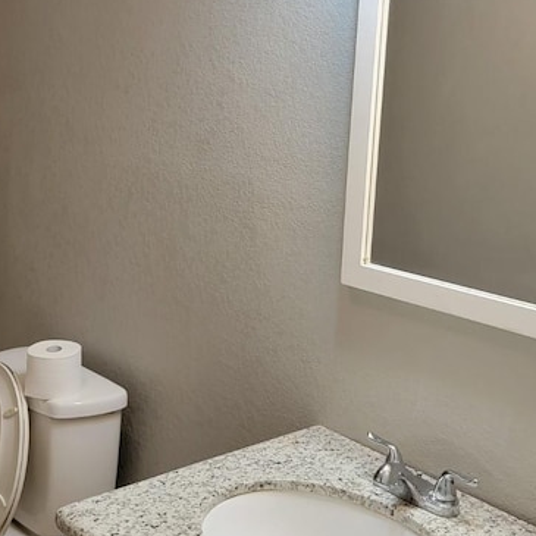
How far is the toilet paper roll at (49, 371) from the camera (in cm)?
199.4
